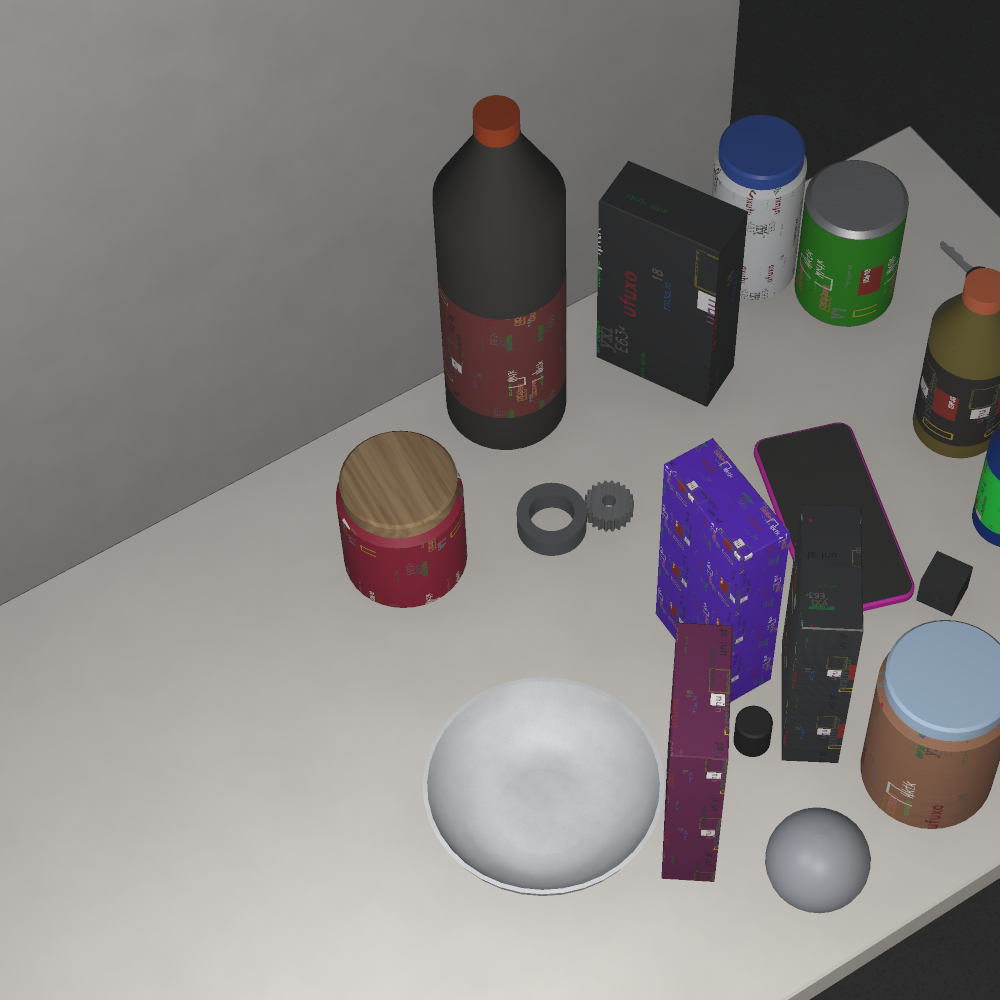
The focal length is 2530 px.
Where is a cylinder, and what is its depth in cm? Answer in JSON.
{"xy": [753, 731], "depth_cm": 166.6}
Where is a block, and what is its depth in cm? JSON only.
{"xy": [944, 583], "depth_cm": 172.7}
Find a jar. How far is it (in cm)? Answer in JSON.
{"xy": [935, 725], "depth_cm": 154.7}
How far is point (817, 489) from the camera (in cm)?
179.4
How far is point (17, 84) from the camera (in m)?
1.755
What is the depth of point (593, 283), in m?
2.362
